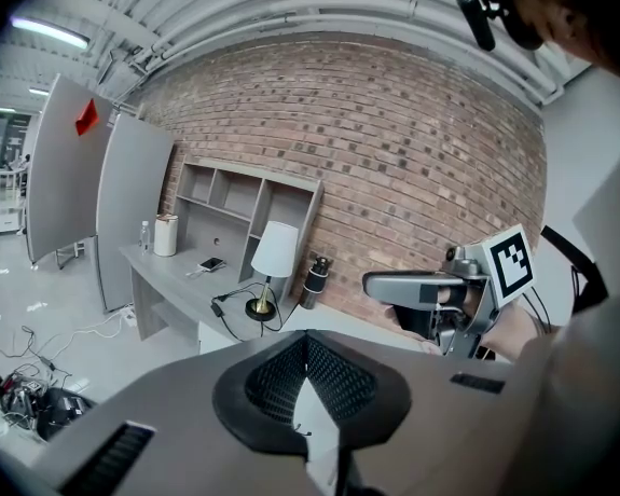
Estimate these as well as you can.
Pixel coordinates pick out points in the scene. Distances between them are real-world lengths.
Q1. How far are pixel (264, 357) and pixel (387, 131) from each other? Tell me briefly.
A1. Around 98.7 centimeters.

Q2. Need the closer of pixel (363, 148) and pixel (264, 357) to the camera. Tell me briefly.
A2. Looks like pixel (264, 357).

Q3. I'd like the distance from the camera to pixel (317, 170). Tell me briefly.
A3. Approximately 79.6 centimeters.

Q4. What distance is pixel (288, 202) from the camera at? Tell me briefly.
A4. 82.9 centimeters, roughly.

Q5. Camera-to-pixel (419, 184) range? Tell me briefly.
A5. About 68.4 centimeters from the camera.

